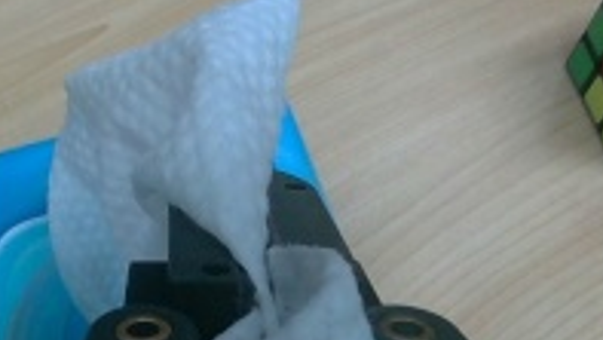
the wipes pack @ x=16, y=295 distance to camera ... 17 centimeters
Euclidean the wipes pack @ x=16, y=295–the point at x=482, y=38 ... 24 centimeters
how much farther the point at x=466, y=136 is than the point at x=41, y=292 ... 13 centimeters
